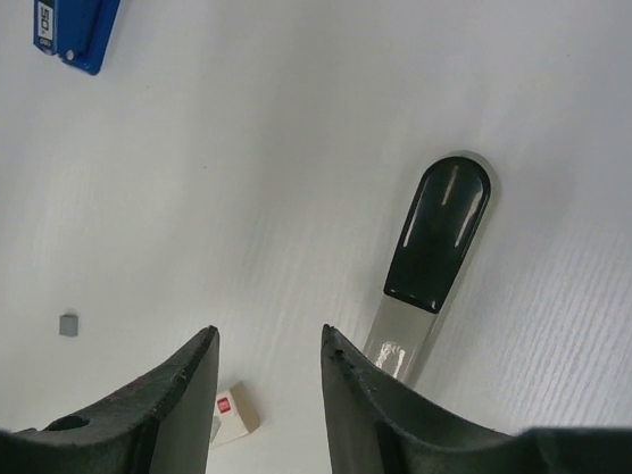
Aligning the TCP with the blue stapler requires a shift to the left.
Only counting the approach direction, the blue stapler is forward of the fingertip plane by 226 millimetres.
